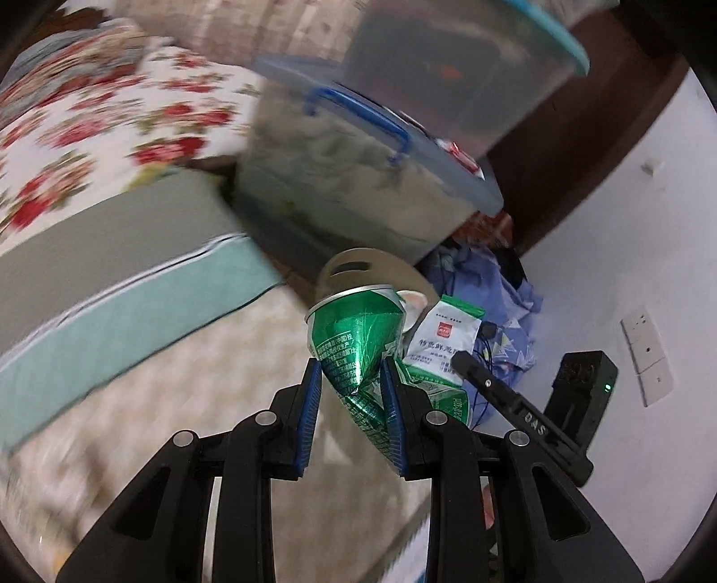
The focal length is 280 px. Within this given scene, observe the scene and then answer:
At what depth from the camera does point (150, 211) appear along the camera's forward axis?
0.861 ft

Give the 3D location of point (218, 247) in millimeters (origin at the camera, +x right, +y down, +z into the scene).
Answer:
(-151, -61, 284)

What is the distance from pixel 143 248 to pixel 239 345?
16.0 centimetres

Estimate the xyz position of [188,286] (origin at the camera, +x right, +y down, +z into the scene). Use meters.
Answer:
(-0.165, -0.015, 0.244)

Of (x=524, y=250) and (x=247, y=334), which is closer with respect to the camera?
(x=247, y=334)

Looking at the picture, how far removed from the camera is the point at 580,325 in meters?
0.612

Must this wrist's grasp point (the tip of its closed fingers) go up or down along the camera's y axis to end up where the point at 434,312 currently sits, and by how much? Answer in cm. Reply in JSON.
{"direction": "up", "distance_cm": 2.5}

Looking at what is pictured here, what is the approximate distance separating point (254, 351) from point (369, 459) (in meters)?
0.148

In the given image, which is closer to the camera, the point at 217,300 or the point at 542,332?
the point at 217,300

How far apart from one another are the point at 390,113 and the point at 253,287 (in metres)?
0.285

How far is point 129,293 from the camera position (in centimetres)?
20.5

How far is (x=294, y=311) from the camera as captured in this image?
0.281 metres

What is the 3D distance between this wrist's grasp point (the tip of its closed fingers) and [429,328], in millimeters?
120

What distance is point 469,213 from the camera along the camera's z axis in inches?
15.10

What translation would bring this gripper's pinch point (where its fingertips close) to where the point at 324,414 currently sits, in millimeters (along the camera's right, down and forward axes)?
(-24, 69, 107)

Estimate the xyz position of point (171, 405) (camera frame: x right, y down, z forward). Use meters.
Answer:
(-0.145, 0.084, 0.177)

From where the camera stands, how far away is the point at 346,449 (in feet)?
0.742

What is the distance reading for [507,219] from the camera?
0.981 m

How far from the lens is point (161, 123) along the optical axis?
1.475 feet

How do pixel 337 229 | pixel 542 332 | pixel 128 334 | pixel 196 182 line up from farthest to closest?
pixel 542 332 > pixel 337 229 > pixel 196 182 > pixel 128 334

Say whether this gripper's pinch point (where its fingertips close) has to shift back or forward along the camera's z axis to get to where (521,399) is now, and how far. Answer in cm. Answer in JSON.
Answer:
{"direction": "forward", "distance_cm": 3.7}

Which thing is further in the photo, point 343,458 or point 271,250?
point 271,250

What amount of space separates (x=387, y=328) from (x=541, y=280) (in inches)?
41.28

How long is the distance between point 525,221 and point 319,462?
1243 millimetres

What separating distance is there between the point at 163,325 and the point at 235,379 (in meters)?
0.086

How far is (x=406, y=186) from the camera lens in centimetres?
37.1

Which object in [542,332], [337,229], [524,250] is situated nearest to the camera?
[337,229]
